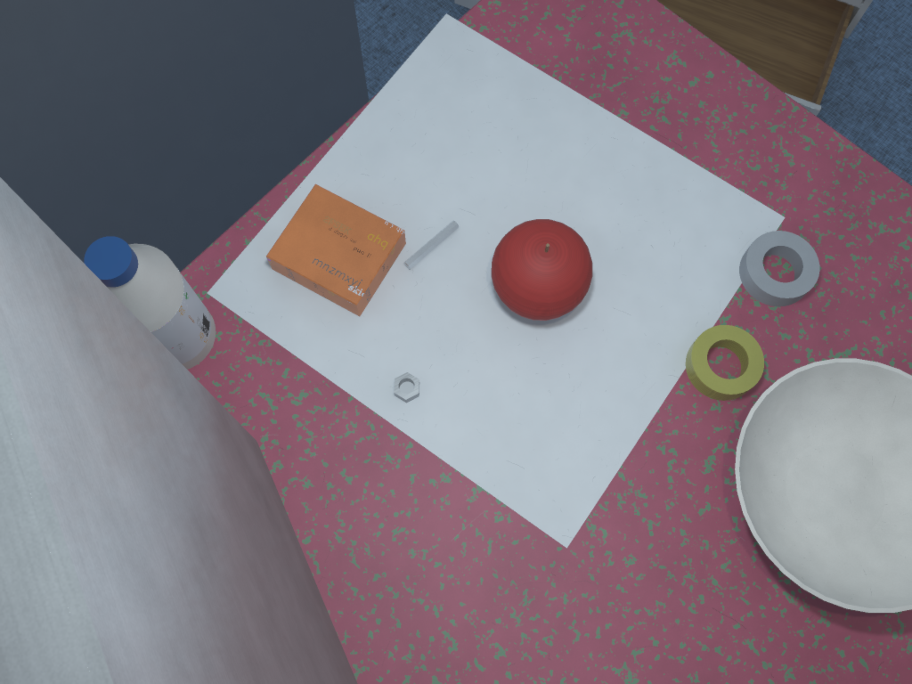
Q: For this image, determine the depth of the nut at (406, 378). Measure in centimetres. Leave out the unit.
A: 70.4
Q: does the camera sit more than 50 cm from the box at (337, 249)
Yes or no?
A: Yes
Q: How distant is pixel (49, 207) from the nut at (406, 378)? Measure in centimetres. Leave out the unit.
A: 62.8
Q: So which is further, pixel (261, 499) or pixel (438, 482)?
A: pixel (438, 482)
